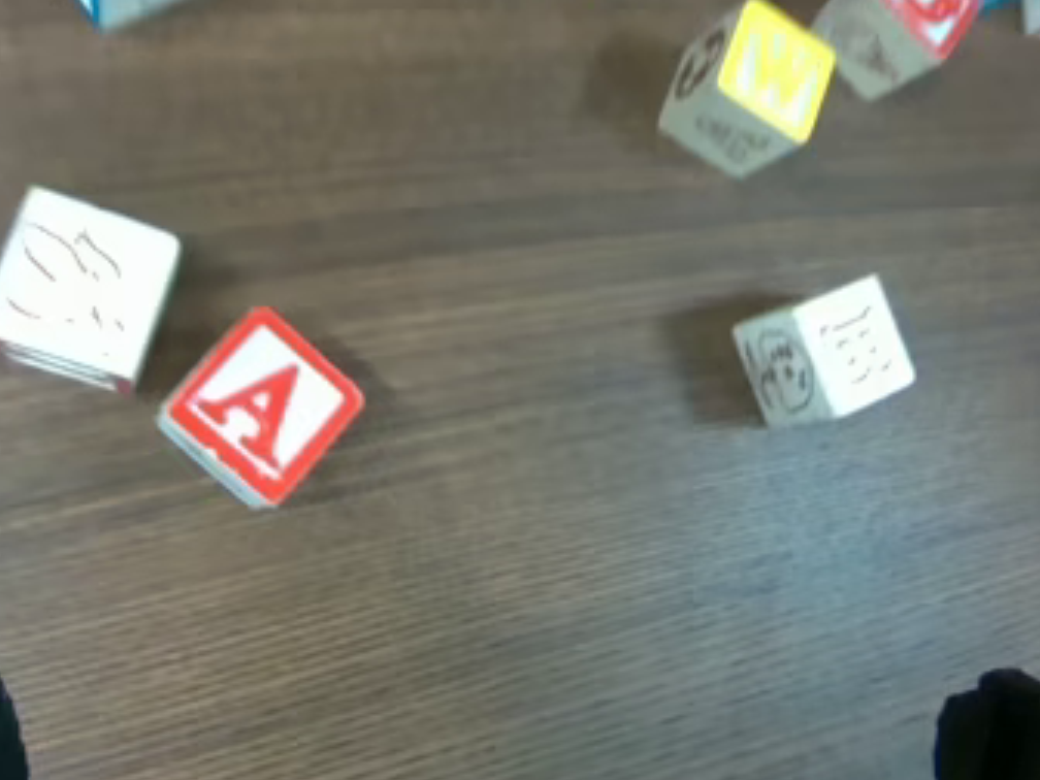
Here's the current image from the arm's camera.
How broad is the white cube at pixel [827, 366]? In centimeters, please. Reply in plain English.
Answer:
Best guess: 3.8 cm.
